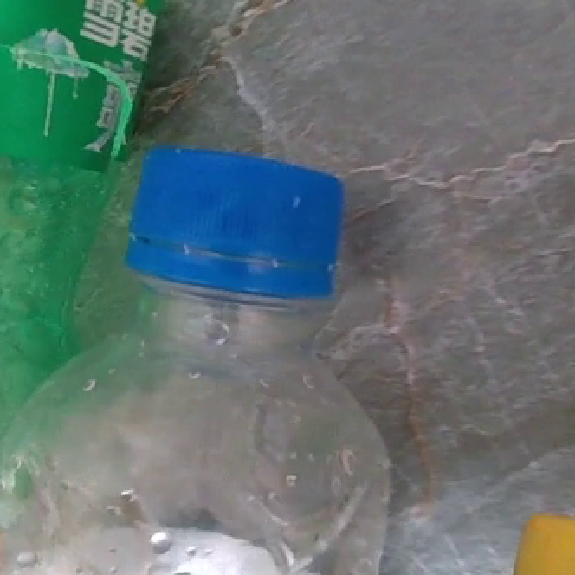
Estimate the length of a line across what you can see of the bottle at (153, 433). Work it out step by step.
Actual size ~ 5.9 cm
Edge pixels: (10, 428), (382, 443)
Size in pixels = sqrt((382 - 10)**2 + (443 - 428)**2) = 372 px
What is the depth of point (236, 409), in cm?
9.3
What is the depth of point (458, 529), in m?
0.12
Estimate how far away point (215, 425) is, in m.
0.09
